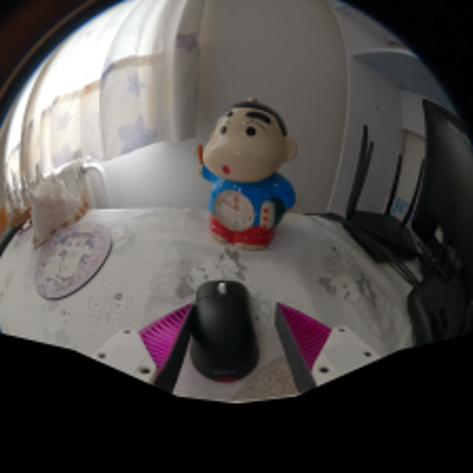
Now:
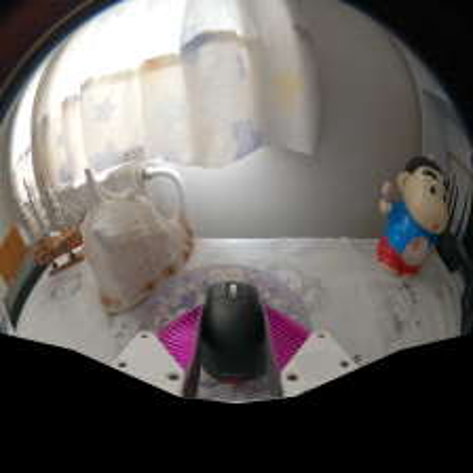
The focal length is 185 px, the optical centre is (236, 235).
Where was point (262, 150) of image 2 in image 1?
[160, 144]
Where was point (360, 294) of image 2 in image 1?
[158, 249]
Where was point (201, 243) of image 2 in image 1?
[90, 212]
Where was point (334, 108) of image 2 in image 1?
[220, 98]
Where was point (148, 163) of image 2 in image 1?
[85, 160]
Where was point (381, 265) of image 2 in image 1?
[209, 232]
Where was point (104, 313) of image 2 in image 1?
[34, 249]
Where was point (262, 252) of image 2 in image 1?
[115, 216]
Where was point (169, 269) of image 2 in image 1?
[64, 223]
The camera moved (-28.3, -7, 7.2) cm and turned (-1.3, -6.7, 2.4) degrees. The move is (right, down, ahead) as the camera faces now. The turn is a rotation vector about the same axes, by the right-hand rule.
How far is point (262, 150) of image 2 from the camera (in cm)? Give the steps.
In image 1: (160, 144)
Lens distortion: too large to triangulate
Estimated depth ≈ 47.5 cm
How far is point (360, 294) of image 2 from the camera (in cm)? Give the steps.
In image 1: (158, 249)
Lens distortion: too large to triangulate
Estimated depth ≈ 22.7 cm
